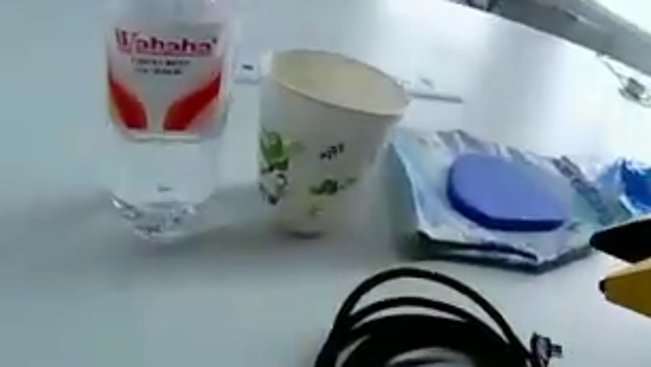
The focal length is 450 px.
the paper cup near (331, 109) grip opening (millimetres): 58
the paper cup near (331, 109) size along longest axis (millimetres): 89
